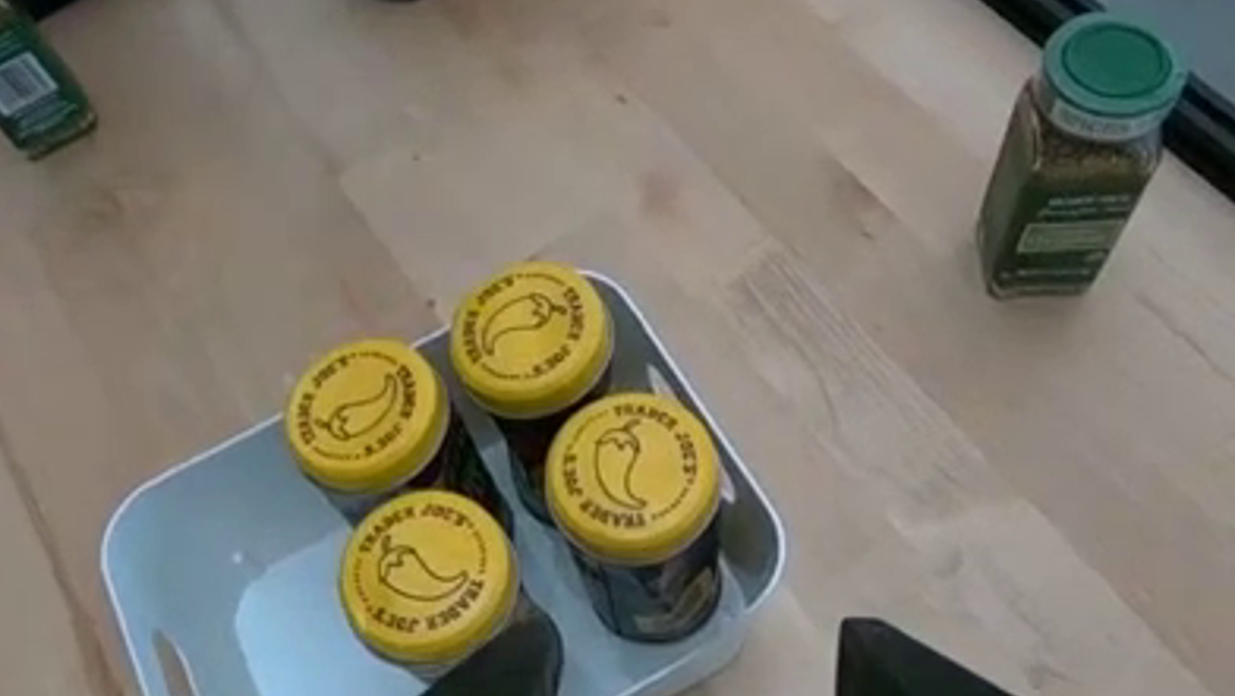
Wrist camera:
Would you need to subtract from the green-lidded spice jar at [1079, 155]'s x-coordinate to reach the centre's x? yes
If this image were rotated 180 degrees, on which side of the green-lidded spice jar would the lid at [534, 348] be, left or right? right
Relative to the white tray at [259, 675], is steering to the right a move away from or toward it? away from
